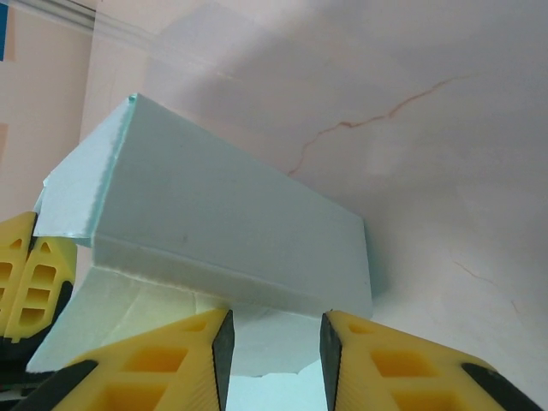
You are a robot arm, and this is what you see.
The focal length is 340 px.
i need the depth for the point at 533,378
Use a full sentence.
The estimated depth of the point at 533,378 from the camera is 9.5 centimetres.
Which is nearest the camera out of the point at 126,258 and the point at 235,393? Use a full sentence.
For the point at 126,258 versus the point at 235,393, closer to the camera is the point at 126,258.
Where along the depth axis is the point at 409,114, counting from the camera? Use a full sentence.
Seen from the camera, the point at 409,114 lies at a depth of 13.0 centimetres.
